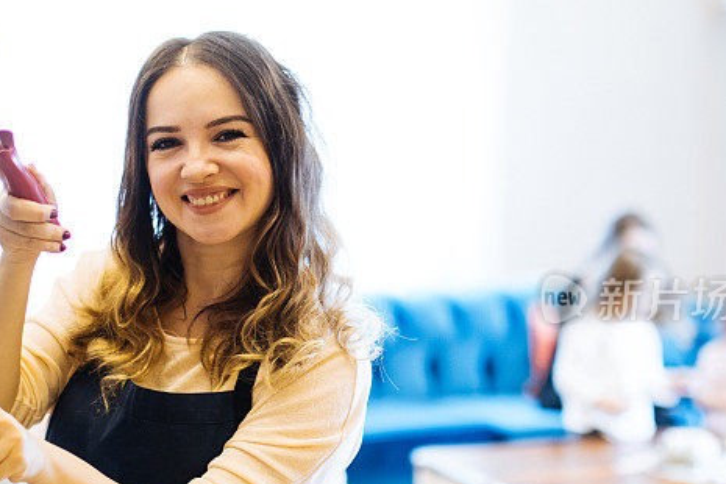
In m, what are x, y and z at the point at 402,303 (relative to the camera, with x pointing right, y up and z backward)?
(0.16, -0.25, -4.55)

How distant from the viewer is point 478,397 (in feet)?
15.3

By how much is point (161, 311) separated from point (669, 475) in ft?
7.77

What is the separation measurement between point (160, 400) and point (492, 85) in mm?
4361

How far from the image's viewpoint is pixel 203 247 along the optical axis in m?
1.22

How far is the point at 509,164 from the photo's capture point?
218 inches

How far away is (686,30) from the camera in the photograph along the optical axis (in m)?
5.89

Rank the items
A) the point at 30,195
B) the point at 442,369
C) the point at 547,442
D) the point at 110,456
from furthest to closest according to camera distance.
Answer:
the point at 442,369
the point at 547,442
the point at 110,456
the point at 30,195

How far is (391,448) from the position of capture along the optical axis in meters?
3.94

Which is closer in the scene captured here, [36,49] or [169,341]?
[169,341]

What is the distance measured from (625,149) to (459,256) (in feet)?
3.74

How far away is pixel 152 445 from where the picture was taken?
113cm

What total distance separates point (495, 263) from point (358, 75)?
1141 mm

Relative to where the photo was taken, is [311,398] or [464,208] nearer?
[311,398]

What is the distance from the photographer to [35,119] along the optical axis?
167 inches

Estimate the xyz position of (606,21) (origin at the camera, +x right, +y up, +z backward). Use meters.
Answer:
(1.19, 1.08, -5.71)

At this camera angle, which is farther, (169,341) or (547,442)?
(547,442)

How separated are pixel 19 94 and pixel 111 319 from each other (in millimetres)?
3234

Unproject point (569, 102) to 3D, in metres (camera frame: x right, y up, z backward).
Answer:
(1.00, 0.68, -5.65)

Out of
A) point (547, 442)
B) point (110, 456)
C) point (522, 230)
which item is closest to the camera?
point (110, 456)

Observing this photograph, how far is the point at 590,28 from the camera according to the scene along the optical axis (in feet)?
18.6

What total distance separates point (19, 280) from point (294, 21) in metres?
4.00

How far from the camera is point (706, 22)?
19.5 feet
